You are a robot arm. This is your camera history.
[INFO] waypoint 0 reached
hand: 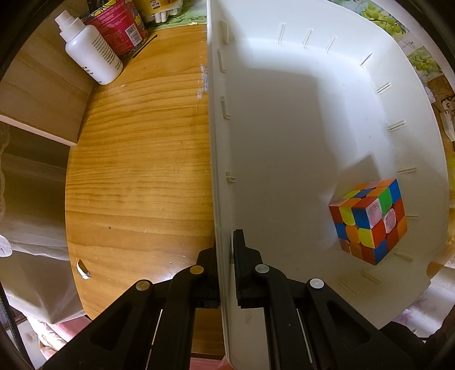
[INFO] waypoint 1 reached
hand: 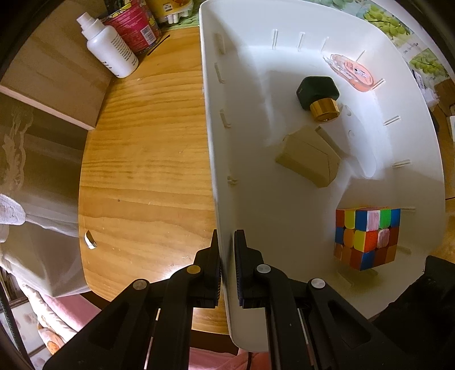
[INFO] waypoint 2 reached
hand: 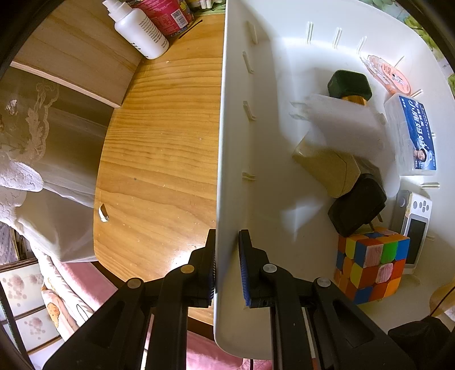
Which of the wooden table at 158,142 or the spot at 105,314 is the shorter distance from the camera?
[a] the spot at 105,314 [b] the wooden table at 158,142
[a] the spot at 105,314
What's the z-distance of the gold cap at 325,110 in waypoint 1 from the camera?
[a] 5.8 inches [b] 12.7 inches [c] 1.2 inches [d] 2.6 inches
[a] 5.8 inches
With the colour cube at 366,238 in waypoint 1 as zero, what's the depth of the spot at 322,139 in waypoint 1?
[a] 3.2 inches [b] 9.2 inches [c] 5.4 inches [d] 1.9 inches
[d] 1.9 inches
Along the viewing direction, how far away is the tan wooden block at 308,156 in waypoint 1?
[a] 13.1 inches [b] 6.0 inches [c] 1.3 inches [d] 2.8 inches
[b] 6.0 inches
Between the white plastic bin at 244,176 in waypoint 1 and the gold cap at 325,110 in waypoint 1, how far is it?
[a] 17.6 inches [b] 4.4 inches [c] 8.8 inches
[b] 4.4 inches
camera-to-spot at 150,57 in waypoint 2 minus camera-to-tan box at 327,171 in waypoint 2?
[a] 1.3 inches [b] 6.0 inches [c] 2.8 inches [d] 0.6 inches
[c] 2.8 inches
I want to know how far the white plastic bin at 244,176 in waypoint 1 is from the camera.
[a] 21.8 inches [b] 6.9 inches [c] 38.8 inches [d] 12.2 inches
[b] 6.9 inches
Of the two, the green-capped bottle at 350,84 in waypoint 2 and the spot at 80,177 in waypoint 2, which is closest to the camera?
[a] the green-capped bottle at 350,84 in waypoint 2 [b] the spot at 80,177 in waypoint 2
[a] the green-capped bottle at 350,84 in waypoint 2
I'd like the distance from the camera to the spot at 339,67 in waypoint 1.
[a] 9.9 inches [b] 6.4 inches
[b] 6.4 inches
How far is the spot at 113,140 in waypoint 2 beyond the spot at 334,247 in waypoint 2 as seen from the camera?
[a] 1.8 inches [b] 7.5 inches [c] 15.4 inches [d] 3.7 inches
[d] 3.7 inches
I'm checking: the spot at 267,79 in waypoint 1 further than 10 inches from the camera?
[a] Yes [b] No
[b] No
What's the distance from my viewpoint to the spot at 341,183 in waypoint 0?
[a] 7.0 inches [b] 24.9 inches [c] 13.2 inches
[a] 7.0 inches
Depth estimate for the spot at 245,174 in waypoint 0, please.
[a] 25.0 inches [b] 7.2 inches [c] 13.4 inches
[b] 7.2 inches
